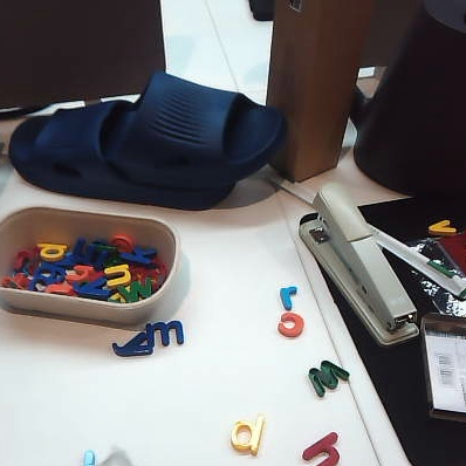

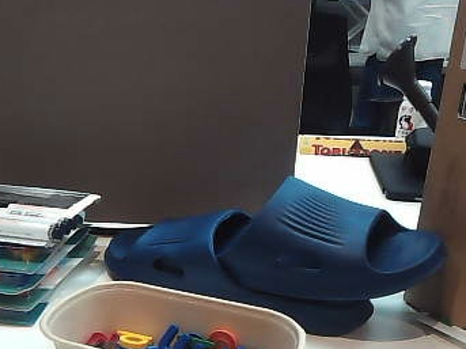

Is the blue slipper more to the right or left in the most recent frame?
right
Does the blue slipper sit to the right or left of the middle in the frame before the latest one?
left
